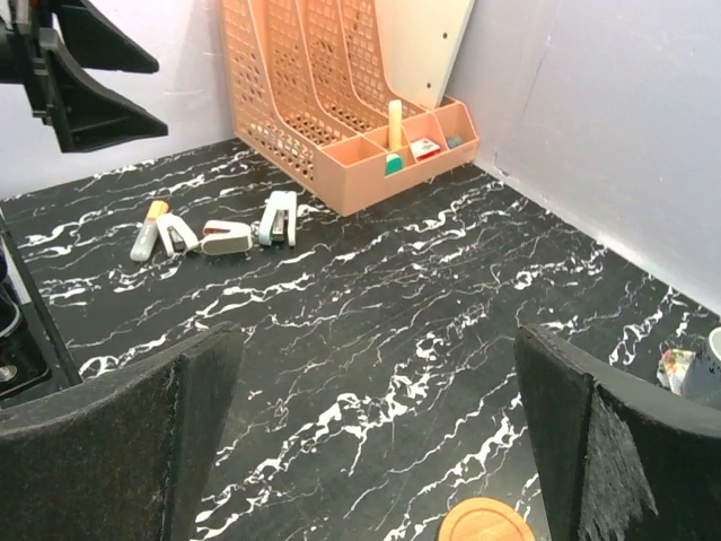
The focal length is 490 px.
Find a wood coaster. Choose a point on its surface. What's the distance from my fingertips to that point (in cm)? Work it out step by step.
Where the fingertips would meet: pixel (375, 333), depth: about 14.9 cm
Wood coaster: pixel (482, 518), depth: about 44.3 cm
Forward = object depth - fingertip depth = 44.3 - 14.9 = 29.4 cm
Right of the fingertips: about 8.1 cm
Down from the fingertips: about 20.4 cm
Distance = sqrt(forward^2 + right^2 + down^2) = sqrt(29.4^2 + 8.1^2 + 20.4^2) = 36.7 cm
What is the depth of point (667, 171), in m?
0.691
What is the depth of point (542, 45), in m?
0.759
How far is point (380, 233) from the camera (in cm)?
73.9
